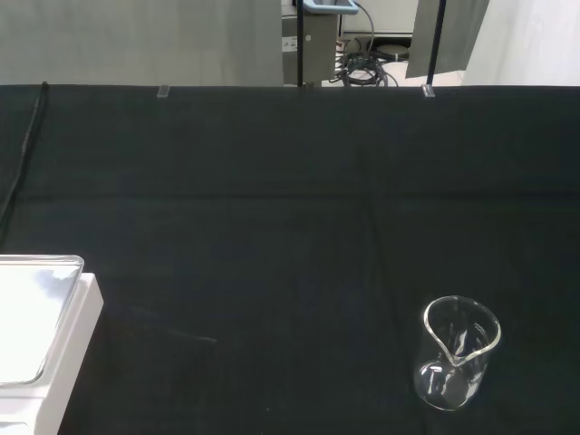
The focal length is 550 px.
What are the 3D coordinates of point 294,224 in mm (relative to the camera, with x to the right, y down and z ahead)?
(3, 8, 771)

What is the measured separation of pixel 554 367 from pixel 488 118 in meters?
0.520

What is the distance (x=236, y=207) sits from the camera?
31.39 inches

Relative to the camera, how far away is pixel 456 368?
527 millimetres

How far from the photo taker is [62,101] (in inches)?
40.18

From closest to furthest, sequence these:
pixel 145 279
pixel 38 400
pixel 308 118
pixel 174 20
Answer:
pixel 38 400 → pixel 145 279 → pixel 308 118 → pixel 174 20

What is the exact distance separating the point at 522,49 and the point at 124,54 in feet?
3.793

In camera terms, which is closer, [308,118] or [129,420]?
[129,420]

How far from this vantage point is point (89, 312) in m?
0.618

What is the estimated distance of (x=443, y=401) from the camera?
21.95 inches

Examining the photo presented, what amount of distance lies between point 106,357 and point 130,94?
0.594 meters

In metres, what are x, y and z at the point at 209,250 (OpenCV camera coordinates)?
(-0.109, 0.043, 0.730)

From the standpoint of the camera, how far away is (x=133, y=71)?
156.6 cm

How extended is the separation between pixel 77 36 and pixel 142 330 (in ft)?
3.685

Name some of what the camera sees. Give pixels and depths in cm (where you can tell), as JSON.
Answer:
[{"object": "scale", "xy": [42, 348], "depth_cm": 53.7}, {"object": "beaker", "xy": [456, 363]}]

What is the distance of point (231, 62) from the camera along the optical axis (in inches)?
63.79

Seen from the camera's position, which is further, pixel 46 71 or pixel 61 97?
pixel 46 71

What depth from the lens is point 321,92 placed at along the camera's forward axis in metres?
1.056
